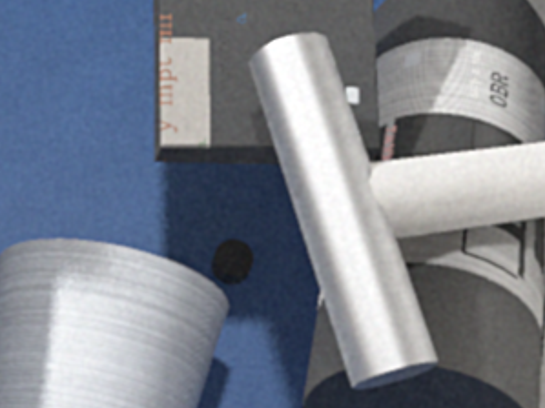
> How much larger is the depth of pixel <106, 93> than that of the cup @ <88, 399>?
13.9 centimeters
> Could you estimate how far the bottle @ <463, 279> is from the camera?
46.6 centimeters
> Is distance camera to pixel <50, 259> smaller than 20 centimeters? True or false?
False
